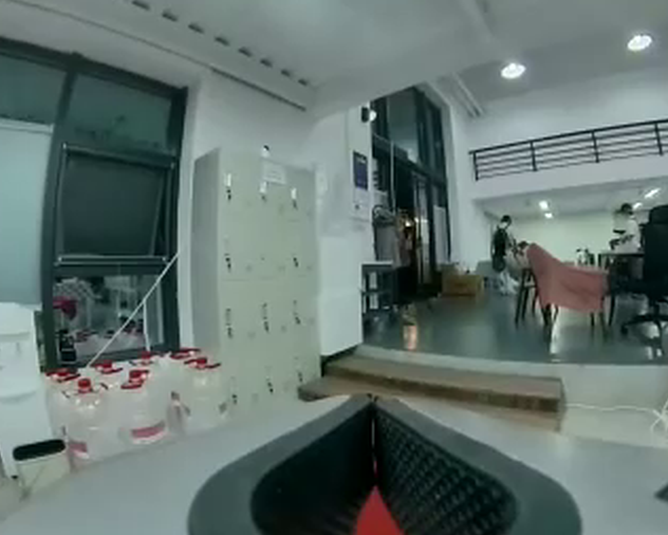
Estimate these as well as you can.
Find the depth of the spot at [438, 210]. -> Around 6.32 m.
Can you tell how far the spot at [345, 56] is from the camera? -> Around 2.49 m.
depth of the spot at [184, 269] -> Around 2.33 m.
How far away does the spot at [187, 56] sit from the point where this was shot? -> Around 2.08 m.
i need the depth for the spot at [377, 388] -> Around 2.36 m.
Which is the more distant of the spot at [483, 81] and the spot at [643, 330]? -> The spot at [483, 81].
